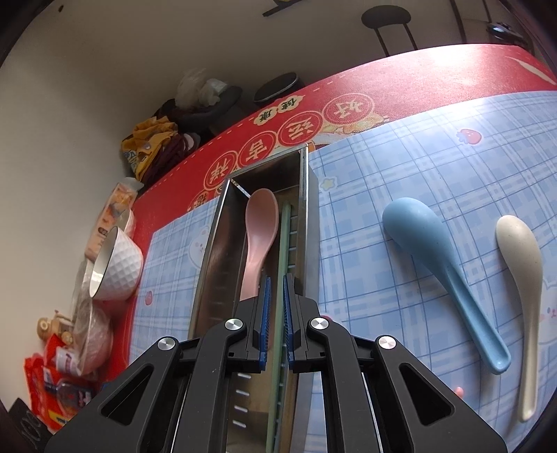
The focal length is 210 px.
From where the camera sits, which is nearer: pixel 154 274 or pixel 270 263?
pixel 270 263

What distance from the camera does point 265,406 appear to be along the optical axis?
0.406 ft

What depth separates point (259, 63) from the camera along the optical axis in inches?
31.69

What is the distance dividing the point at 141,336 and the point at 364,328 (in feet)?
1.001

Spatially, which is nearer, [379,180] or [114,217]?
[379,180]

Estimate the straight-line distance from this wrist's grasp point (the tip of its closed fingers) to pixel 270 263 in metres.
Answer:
0.059

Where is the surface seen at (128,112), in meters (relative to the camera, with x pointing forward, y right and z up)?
(0.765, -0.727, 0.592)

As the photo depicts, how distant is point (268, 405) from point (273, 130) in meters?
0.340

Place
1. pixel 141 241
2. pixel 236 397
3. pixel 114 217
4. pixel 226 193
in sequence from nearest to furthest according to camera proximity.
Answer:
pixel 236 397
pixel 226 193
pixel 141 241
pixel 114 217

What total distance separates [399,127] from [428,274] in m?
0.155

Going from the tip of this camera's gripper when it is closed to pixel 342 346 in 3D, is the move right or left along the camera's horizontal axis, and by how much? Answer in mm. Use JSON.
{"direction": "right", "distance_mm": 22}

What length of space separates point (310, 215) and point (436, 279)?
10.2 centimetres

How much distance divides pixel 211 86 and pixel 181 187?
607 mm

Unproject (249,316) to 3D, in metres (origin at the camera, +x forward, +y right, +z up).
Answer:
(0.087, -0.011, -0.036)

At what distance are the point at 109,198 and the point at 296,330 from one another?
0.724 metres

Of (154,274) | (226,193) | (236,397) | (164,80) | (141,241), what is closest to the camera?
(236,397)

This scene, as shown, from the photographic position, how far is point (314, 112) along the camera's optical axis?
27.3 centimetres

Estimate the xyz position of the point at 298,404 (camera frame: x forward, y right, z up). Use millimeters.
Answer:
(89, 13, -94)

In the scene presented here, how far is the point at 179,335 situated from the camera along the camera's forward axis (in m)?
0.208

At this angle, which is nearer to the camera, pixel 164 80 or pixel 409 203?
pixel 409 203

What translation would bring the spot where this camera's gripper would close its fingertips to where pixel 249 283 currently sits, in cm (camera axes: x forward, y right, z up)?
(3.6, -2.1, -0.4)

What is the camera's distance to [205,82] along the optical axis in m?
0.725

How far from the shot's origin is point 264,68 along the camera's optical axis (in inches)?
32.48

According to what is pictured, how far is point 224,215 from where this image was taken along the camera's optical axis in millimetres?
201

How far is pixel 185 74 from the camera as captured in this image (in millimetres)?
681

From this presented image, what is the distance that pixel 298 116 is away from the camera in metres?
0.287

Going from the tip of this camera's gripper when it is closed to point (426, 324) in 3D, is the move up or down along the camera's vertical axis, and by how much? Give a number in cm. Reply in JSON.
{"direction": "down", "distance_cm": 2.1}
